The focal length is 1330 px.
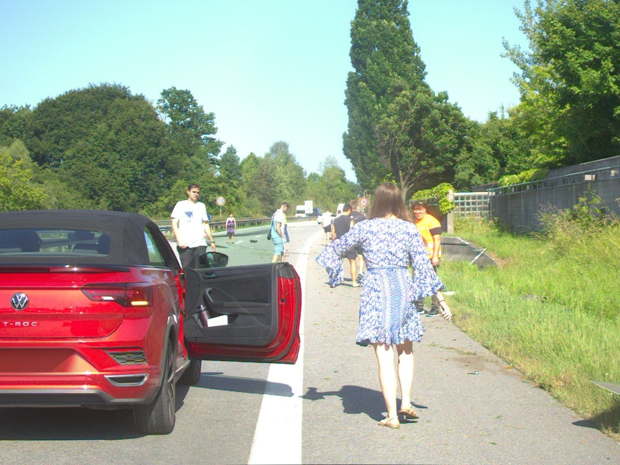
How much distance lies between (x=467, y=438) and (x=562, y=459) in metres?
0.99

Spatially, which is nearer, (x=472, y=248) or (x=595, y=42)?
(x=595, y=42)

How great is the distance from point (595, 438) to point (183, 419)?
9.56 ft

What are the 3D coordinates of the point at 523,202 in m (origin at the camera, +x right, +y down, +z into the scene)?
(6.98, -0.97, 43.26)

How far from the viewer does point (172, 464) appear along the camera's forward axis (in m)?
8.09

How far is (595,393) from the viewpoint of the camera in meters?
10.5

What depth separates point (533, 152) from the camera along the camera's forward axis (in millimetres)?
47636

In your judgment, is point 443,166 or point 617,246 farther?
point 443,166

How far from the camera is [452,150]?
5605 cm

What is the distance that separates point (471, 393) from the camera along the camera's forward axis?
1119 centimetres

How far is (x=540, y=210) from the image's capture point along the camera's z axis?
40.1 meters

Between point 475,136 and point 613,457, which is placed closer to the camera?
point 613,457

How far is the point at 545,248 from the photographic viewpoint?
33918 millimetres

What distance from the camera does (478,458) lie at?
326 inches

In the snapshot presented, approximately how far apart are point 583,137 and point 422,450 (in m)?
29.2

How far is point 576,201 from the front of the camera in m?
35.0

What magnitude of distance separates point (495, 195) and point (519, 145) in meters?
6.23

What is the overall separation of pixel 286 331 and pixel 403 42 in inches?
2208

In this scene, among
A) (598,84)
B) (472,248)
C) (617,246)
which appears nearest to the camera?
(617,246)

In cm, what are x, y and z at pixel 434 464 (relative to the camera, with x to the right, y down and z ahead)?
(76, 142, 814)

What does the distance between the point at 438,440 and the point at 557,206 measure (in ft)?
96.4

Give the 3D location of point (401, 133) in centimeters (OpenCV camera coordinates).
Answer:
(387, -416, 5594)

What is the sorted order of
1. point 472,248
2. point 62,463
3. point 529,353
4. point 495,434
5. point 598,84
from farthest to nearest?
point 472,248 → point 598,84 → point 529,353 → point 495,434 → point 62,463
